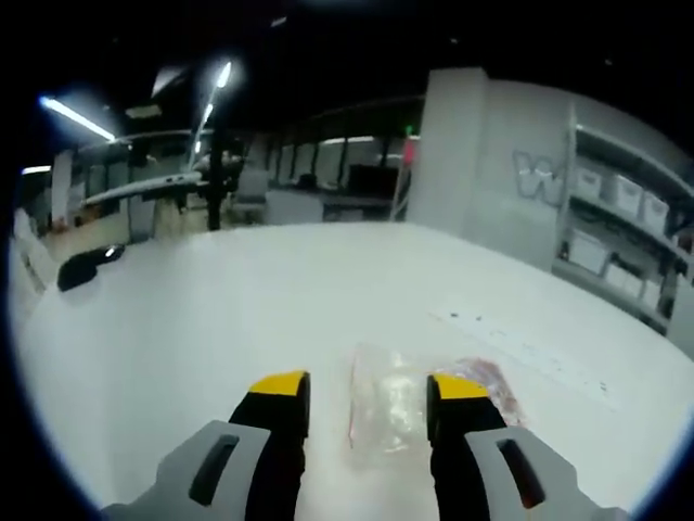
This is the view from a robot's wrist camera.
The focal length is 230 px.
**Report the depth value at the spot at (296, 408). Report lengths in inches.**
About 2.7 in

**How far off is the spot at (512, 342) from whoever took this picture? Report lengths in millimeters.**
About 224 mm

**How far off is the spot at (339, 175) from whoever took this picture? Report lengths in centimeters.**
About 380.4 cm

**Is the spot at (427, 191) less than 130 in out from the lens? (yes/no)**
Yes

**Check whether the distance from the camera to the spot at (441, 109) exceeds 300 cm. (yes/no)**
No

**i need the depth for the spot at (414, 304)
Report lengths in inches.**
About 11.3 in

